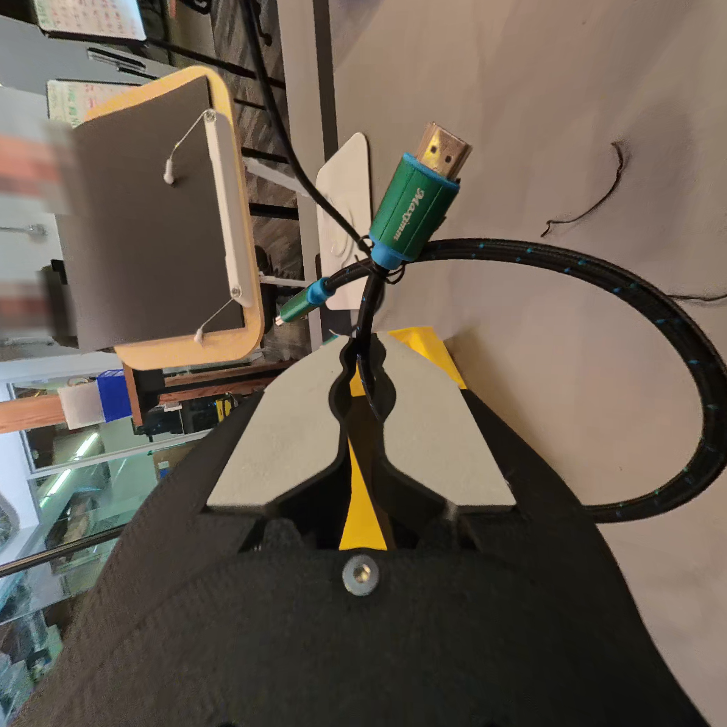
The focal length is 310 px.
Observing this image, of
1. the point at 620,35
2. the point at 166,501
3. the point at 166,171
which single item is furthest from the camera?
the point at 166,171

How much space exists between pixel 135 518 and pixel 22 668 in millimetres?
5186

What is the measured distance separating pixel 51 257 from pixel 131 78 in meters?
2.397

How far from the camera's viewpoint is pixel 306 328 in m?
2.649

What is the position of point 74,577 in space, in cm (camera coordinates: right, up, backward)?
(-327.9, -242.5, -345.5)

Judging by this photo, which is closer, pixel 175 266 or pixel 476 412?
pixel 476 412

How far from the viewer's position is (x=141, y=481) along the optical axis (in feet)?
15.544

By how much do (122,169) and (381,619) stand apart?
542 millimetres

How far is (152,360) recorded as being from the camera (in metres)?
0.410

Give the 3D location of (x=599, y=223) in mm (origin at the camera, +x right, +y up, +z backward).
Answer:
(153, 91, -198)

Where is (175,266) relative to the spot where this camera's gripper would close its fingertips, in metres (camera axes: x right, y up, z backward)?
(-0.236, 0.111, -0.239)

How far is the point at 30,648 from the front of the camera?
3.178m

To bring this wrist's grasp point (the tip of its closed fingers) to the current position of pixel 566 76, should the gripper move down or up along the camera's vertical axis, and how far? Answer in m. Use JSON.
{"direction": "up", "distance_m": 0.178}

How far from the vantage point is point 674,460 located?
184 millimetres

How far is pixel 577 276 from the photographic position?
90mm

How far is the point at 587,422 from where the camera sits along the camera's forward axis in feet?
0.725

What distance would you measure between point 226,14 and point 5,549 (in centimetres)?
571.3

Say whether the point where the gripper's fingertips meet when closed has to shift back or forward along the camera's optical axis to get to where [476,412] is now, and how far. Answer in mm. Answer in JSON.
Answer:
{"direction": "back", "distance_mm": 57}

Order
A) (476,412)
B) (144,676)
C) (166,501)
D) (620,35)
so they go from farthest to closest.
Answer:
1. (620,35)
2. (476,412)
3. (166,501)
4. (144,676)

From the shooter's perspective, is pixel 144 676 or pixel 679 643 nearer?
pixel 144 676

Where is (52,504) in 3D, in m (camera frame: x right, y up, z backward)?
(-3.508, -1.586, -3.439)

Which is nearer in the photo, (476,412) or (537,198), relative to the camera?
(476,412)

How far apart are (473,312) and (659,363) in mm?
138

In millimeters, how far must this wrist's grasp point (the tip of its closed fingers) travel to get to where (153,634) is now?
115

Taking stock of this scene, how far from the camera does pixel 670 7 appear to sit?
6.24 inches

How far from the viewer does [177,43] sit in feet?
13.750

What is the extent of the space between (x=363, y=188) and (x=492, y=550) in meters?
0.437
